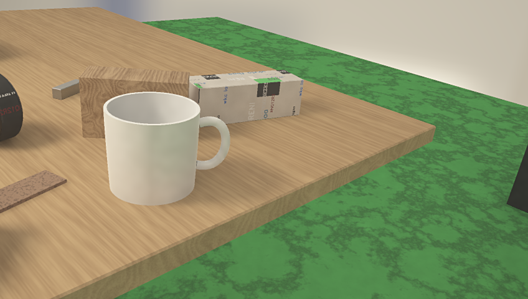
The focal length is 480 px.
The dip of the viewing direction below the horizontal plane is 25°.
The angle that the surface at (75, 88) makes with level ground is 89°.
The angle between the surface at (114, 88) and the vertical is 0°.
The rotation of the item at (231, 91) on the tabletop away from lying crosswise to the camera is 31°.
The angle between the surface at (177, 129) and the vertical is 1°.
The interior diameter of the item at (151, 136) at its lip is 4 inches.
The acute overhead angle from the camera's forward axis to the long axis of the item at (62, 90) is 15°.
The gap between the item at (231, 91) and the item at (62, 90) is 7 inches.
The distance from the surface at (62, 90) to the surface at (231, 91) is 10 inches.
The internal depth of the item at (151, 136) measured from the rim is 3 inches.
